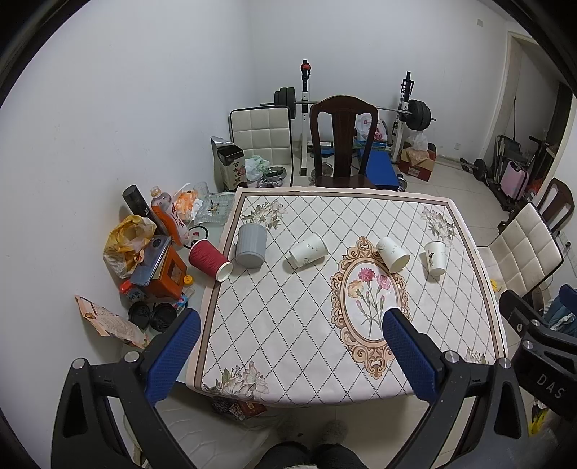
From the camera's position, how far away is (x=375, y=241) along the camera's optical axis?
64.1 centimetres

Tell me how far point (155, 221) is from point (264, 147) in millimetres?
1013

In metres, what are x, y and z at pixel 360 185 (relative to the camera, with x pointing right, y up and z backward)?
(0.451, 0.383, -1.345)

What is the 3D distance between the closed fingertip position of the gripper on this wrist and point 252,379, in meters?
0.40

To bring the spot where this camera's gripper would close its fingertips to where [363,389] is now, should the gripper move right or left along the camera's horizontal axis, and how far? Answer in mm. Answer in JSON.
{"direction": "right", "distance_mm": 161}

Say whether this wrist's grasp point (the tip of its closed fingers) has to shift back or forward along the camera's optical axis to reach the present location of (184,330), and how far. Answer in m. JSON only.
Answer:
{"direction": "back", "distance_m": 0.034}

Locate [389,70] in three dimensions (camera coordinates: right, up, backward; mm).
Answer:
(974, 1715, -1515)

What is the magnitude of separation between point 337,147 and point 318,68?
1.14 m

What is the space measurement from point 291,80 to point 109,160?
194.5 centimetres

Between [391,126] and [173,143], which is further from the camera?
[391,126]

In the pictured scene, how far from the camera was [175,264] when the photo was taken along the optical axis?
54.7 cm

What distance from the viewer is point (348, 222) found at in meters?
0.69

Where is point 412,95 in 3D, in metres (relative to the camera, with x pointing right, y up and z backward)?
(1.292, 1.576, -1.689)

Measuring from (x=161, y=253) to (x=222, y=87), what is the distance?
43.98 inches

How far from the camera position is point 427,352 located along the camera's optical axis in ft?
0.24

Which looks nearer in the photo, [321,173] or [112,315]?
[112,315]

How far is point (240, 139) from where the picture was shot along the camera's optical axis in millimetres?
1345

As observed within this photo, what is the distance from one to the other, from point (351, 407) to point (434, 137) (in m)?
2.81

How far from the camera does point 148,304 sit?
1.747ft

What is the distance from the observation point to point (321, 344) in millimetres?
468

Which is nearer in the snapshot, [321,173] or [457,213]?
[457,213]

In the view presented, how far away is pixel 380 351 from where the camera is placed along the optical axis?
0.44 metres

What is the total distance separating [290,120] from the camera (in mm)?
1257

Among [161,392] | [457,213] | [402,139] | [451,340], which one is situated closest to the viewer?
[161,392]

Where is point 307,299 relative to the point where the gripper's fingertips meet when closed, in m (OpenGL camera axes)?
(0.043, -0.102, -0.411)

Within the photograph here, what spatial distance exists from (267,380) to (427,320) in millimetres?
424

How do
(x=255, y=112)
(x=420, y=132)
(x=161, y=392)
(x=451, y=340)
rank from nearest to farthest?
(x=161, y=392)
(x=451, y=340)
(x=255, y=112)
(x=420, y=132)
